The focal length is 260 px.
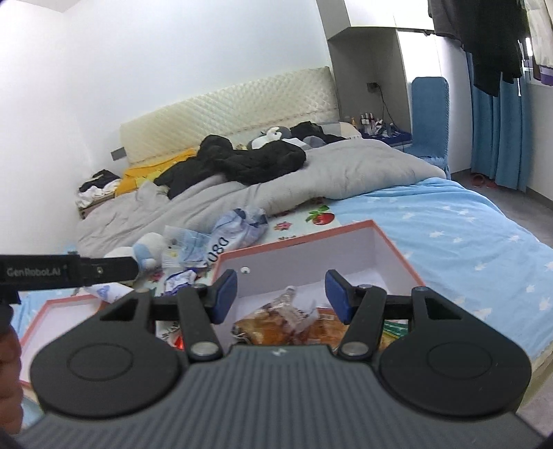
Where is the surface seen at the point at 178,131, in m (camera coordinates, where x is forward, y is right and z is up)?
(1.847, -0.810, 0.651)

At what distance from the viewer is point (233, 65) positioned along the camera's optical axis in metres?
1.773

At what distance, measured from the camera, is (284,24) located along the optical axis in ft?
5.426

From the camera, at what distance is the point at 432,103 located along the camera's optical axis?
1330 millimetres

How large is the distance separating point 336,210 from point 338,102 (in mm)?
1495

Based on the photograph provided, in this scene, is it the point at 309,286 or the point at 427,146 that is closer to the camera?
the point at 309,286

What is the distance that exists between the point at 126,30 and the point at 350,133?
208.9cm

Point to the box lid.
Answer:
(59, 318)

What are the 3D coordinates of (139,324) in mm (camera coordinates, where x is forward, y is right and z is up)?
(64, -43, -34)

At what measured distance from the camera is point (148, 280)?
2.092ft

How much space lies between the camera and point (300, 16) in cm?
162.9

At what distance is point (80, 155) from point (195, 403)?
99.43 inches

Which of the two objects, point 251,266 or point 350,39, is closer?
point 251,266

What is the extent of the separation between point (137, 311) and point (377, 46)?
2181 millimetres

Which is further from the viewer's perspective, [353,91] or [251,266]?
[353,91]

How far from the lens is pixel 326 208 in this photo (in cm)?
79.6

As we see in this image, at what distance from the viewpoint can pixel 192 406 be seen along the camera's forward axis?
0.120ft

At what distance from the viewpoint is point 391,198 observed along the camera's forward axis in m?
0.739
